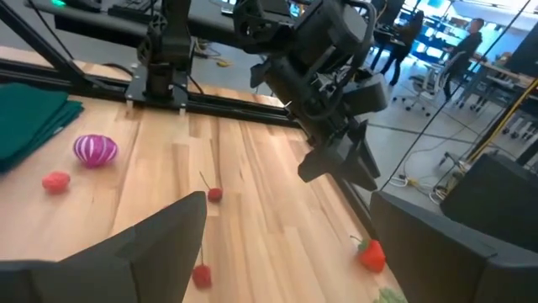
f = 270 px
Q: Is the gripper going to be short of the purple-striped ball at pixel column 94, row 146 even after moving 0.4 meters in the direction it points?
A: no
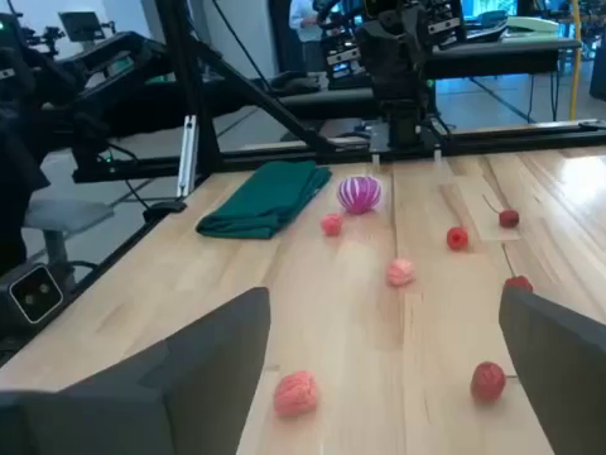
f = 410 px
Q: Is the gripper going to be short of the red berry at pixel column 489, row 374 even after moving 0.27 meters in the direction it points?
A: no
